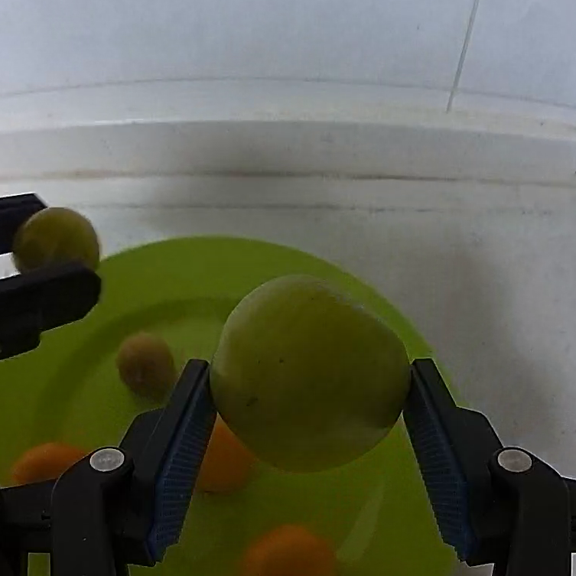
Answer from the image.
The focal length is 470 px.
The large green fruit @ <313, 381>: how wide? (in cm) Probably around 4.7cm.
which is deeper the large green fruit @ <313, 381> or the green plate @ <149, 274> The farther one is the green plate.
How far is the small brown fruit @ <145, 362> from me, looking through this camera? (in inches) Its depth is about 7.4in.
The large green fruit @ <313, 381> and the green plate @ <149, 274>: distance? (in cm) About 15.9cm apart.
